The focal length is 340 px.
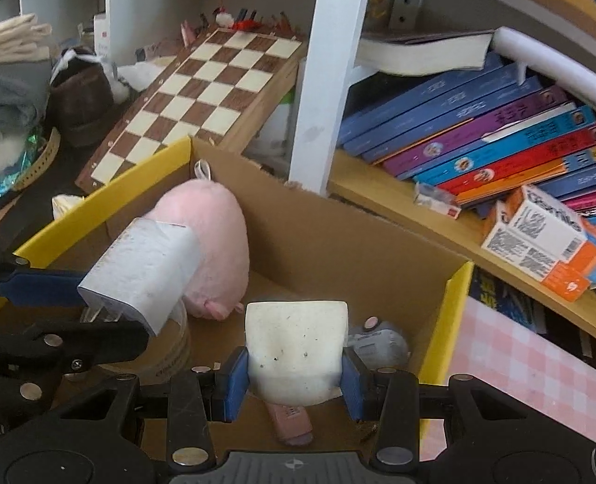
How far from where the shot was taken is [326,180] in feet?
1.242

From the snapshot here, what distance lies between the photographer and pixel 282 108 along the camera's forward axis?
417 mm

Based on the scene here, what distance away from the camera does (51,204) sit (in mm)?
316

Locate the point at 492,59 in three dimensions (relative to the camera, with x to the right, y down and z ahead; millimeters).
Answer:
(202, -196, 285)

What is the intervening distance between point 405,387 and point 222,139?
29.2cm

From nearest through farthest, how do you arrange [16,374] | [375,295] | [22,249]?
[16,374] → [22,249] → [375,295]

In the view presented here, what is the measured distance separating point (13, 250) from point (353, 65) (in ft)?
1.292

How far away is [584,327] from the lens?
0.306 metres

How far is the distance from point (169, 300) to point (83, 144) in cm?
32.5

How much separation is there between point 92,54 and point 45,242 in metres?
0.323

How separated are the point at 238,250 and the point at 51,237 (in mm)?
136

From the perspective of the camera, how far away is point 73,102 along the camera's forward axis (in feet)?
1.046

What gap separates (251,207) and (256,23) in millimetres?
271

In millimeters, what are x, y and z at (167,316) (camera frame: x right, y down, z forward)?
(-59, 33, 147)

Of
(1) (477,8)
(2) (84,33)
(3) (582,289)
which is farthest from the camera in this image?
(2) (84,33)

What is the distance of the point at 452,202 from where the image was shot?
1.231ft

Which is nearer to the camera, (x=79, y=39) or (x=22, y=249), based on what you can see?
(x=22, y=249)

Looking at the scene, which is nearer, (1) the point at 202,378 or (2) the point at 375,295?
(1) the point at 202,378

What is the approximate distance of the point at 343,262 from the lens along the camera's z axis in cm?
26.3

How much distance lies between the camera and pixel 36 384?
0.075 metres

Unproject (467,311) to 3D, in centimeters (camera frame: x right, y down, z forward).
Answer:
(18.2, 7.1, 33.5)

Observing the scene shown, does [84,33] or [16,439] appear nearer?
[16,439]

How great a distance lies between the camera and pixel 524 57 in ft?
0.649
